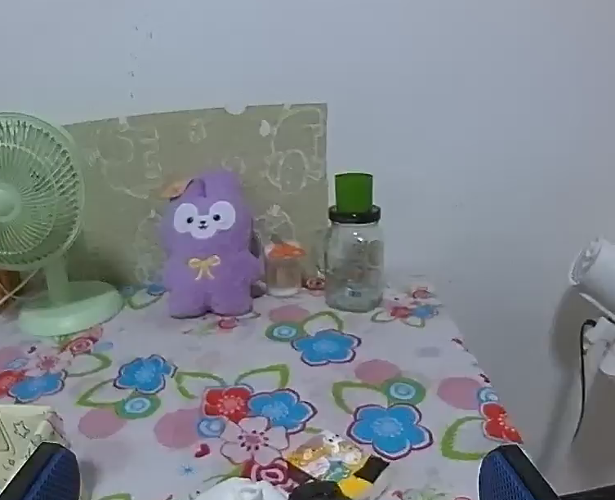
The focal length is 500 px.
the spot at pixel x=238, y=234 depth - 0.73 m
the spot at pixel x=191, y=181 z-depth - 0.77 m
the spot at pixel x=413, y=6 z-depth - 0.72 m
